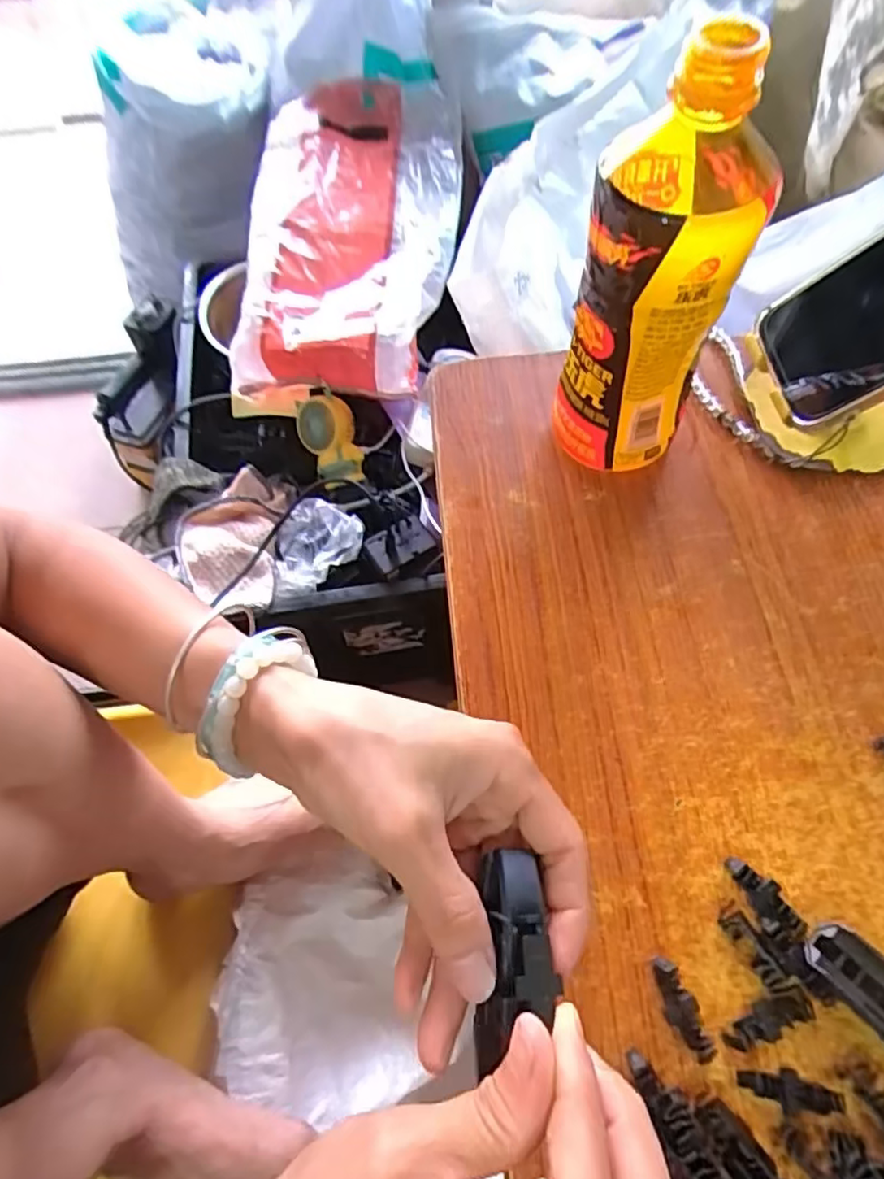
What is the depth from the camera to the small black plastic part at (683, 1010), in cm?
24.6
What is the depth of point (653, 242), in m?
0.269
